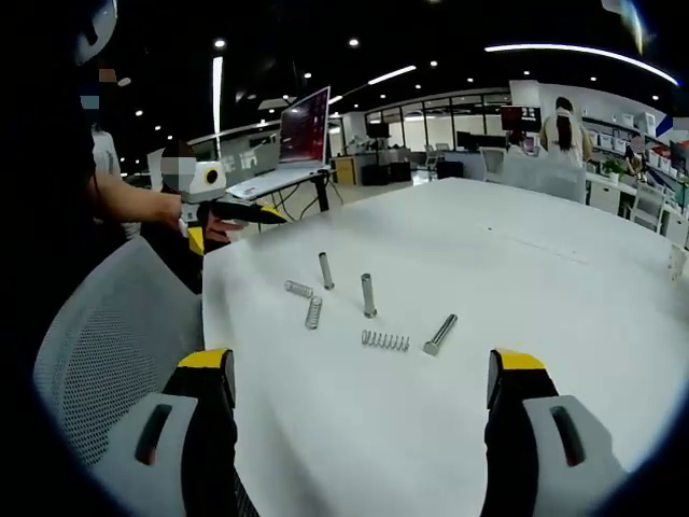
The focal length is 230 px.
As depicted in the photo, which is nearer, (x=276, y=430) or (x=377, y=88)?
(x=276, y=430)

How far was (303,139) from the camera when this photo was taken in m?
0.625

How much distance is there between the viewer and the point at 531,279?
299 mm

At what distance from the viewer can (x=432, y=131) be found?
515.2 cm

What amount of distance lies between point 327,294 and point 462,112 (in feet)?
20.000

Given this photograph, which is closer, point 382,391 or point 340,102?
point 382,391

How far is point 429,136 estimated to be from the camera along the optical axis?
5.253 m

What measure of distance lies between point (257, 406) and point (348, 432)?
0.094 metres

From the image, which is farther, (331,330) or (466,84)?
(466,84)

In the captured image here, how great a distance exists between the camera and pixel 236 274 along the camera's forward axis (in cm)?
46.3

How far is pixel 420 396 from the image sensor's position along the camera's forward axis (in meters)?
0.174

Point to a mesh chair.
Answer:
(98, 357)

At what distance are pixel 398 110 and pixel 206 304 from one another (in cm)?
631.7

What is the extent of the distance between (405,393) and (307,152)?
638 mm

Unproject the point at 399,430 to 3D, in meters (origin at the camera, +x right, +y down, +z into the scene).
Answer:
(0.038, 0.147, 0.146)

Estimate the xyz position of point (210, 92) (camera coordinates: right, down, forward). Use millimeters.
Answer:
(-2755, -3095, 2888)

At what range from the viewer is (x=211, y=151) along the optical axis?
4580mm

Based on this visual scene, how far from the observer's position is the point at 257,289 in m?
0.393
